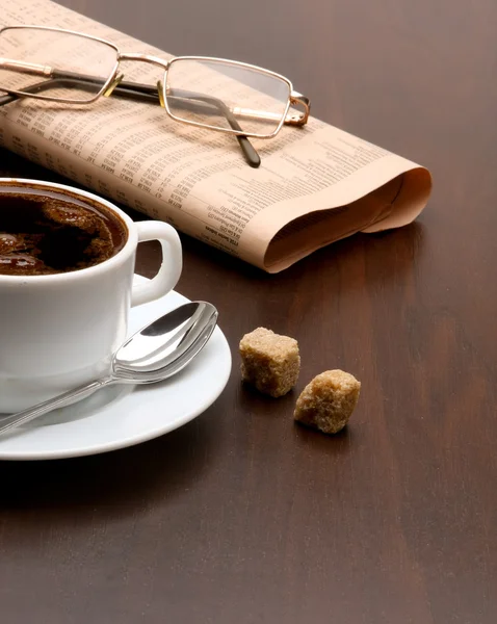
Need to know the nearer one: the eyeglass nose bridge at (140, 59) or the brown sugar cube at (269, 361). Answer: the brown sugar cube
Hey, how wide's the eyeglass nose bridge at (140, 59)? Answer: ~2.1 centimeters
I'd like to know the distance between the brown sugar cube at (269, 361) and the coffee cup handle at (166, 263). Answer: ~4.1 centimeters
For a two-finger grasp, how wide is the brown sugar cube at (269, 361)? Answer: ~1.8 centimeters
